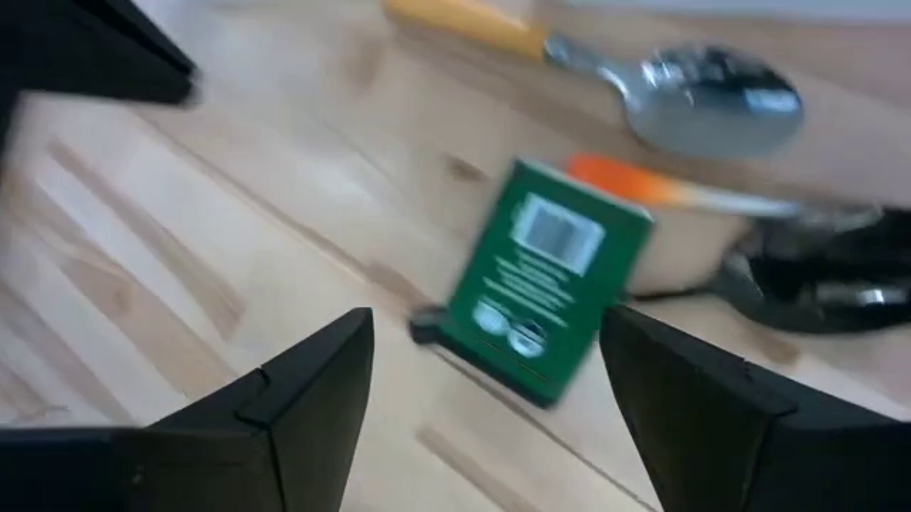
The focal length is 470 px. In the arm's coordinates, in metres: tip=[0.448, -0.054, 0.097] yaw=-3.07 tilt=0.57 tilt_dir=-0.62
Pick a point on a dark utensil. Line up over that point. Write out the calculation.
Dark utensil: at (819, 270)
Spot straight below the gripper: (565, 302)
Error right in the image ≈ 0.079 m
Error up in the image ≈ 0.013 m
Image right, in the arm's axes = (cos(yaw), sin(yaw)) = (cos(-3.07), sin(-3.07)) = (-0.997, -0.072)
Image up, in the arm's axes = (-sin(yaw), cos(yaw)) = (0.072, -0.997)
Move = error right · image right + error up · image up = 0.079 · (-0.997, -0.072) + 0.013 · (0.072, -0.997) = (-0.078, -0.019) m
Goal = tip + move = (0.448, -0.054) + (-0.078, -0.019) = (0.370, -0.073) m
Distance to move = √((-0.078)² + (-0.019)²) = 0.080 m
Lined up already (within 0.02 m)? 0.080 ≥ 0.02, so no
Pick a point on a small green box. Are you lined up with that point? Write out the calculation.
Small green box: at (548, 278)
Spot straight below the gripper: (565, 302)
Error right in the image ≈ -0.006 m
Error up in the image ≈ 0.009 m
Image right, in the arm's axes = (cos(yaw), sin(yaw)) = (cos(-3.07), sin(-3.07)) = (-0.997, -0.072)
Image up, in the arm's axes = (-sin(yaw), cos(yaw)) = (0.072, -0.997)
Move = error right · image right + error up · image up = -0.006 · (-0.997, -0.072) + 0.009 · (0.072, -0.997) = (0.007, -0.009) m
Goal = tip + move = (0.448, -0.054) + (0.007, -0.009) = (0.455, -0.063) m
Distance to move = √(0.007² + (-0.009)²) = 0.011 m
Lined up (within 0.02 m)? 0.011 < 0.02, so yes
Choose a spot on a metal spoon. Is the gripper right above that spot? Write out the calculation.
Metal spoon: at (713, 98)
Spot straight below the gripper: (565, 302)
Error right in the image ≈ 0.048 m
Error up in the image ≈ 0.074 m
Image right, in the arm's axes = (cos(yaw), sin(yaw)) = (cos(-3.07), sin(-3.07)) = (-0.997, -0.072)
Image up, in the arm's axes = (-sin(yaw), cos(yaw)) = (0.072, -0.997)
Move = error right · image right + error up · image up = 0.048 · (-0.997, -0.072) + 0.074 · (0.072, -0.997) = (-0.043, -0.077) m
Goal = tip + move = (0.448, -0.054) + (-0.043, -0.077) = (0.405, -0.131) m
Distance to move = √((-0.043)² + (-0.077)²) = 0.088 m
Lined up (within 0.02 m)? 0.088 ≥ 0.02, so no
